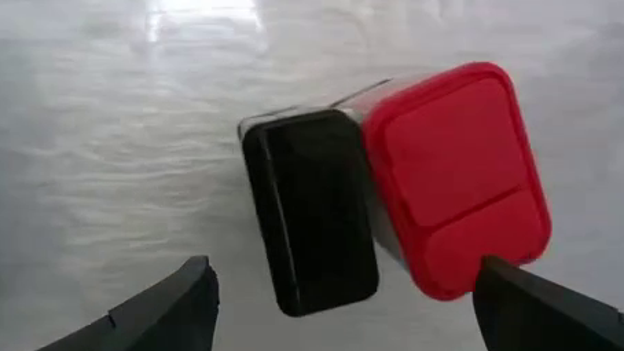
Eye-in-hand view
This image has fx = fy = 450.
Quick one: depth of pixel (202, 275)? Round it. -> Around 0.09 m
How far does pixel (186, 226) lie from the point of view of this shot? Round it. -> Around 0.19 m
how far apart pixel (73, 86) and pixel (418, 48)
Round it. -> Around 0.14 m
Need depth of pixel (173, 318) from the camera. Round it. -> Around 0.08 m
Which sits in front relative to the camera, pixel (336, 135) or pixel (73, 86)? -> Pixel (336, 135)
